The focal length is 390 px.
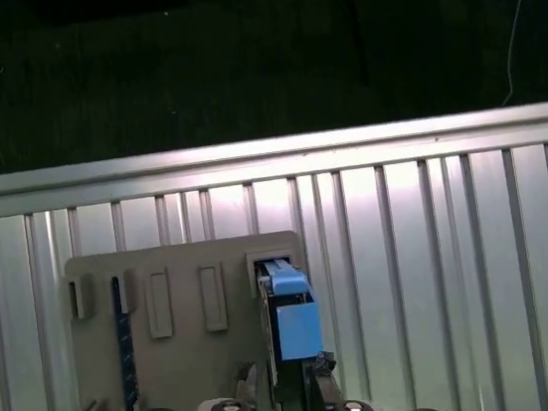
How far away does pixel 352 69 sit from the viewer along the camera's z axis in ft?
3.884

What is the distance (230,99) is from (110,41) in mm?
395

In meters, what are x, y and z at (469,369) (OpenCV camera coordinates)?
(0.175, 0.147, 0.353)

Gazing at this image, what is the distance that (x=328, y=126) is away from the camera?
1.169 m

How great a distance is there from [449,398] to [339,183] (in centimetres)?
21.6

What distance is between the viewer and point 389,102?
3.886 feet

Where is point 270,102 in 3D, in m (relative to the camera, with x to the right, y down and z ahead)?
(-0.013, -0.301, 1.162)

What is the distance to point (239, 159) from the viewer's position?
13.84 inches

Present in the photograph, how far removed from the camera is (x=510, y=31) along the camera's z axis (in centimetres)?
123.5

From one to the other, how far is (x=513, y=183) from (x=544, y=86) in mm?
1113

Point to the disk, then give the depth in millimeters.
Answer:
(289, 313), 192 millimeters

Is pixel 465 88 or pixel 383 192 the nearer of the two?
pixel 383 192

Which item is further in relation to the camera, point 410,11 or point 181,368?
point 410,11

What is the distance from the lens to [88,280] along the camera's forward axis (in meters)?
0.321

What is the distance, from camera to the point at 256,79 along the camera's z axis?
1166 mm

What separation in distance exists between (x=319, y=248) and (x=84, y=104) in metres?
1.045

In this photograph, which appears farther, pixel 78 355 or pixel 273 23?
pixel 273 23

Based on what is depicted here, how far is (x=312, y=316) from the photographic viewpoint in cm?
19.4
